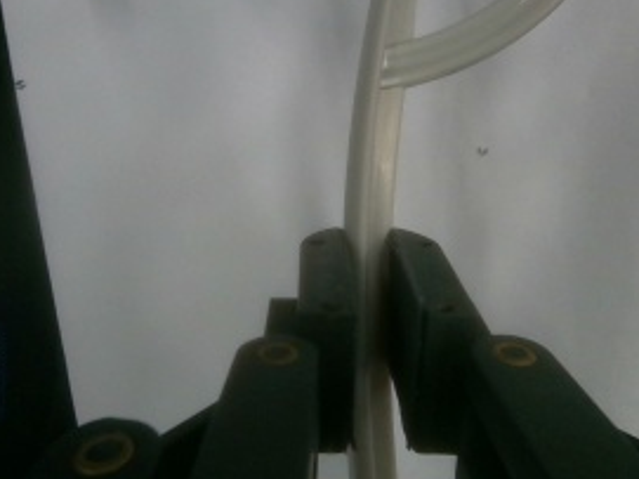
does the spot at pixel <331, 57> exceed 80 mm in distance from the camera
(yes/no) Answer: yes
Estimate the distance between the camera and the spot at pixel <114, 239>. Answer: about 162 mm
Along the viewing direction, how far away is the spot at pixel <298, 138>? Answer: about 160 mm
How far does the spot at pixel <621, 97> lie from the point of view of this shot? Answer: about 155 mm
How far away does the spot at pixel <435, 159> sit from the point where this was shot? Answer: about 157 mm
